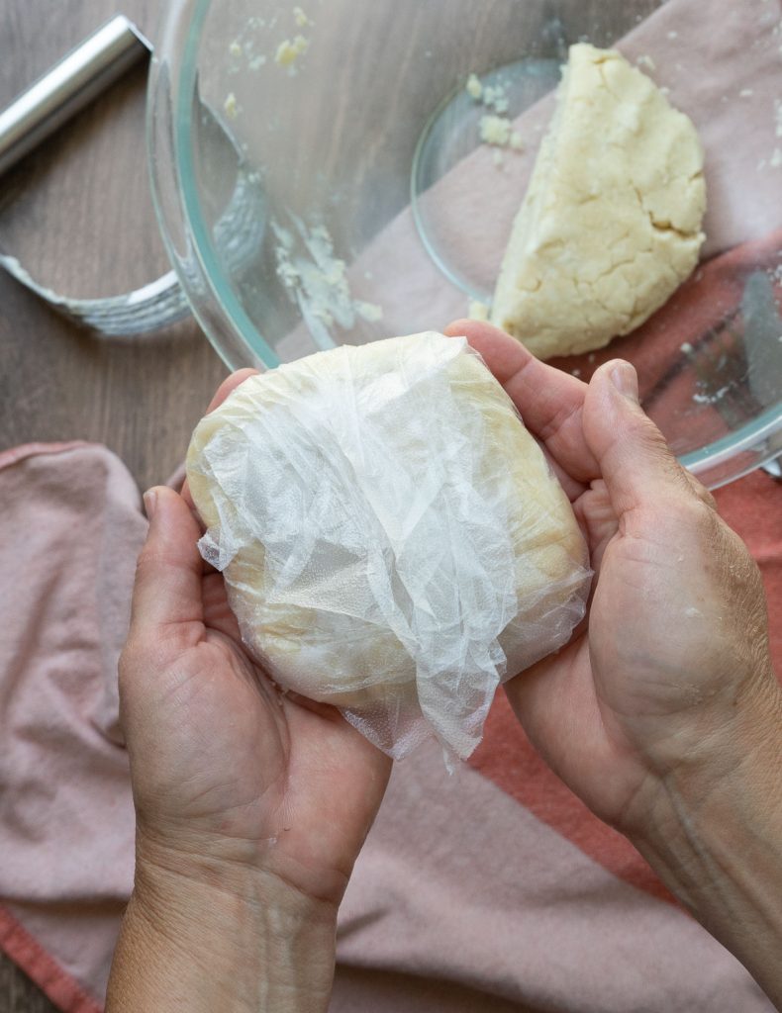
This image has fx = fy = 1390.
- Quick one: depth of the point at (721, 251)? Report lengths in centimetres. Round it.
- Roughly 54 centimetres.
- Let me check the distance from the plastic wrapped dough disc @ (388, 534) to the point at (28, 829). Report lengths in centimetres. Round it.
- Roughly 22 centimetres.
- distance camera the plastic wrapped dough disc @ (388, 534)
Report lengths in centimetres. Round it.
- Roughly 41 centimetres.
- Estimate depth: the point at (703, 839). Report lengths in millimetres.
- Roughly 423 millimetres.
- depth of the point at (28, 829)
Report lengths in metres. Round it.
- Roughly 0.53 metres.
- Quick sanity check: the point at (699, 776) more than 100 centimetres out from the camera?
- No.
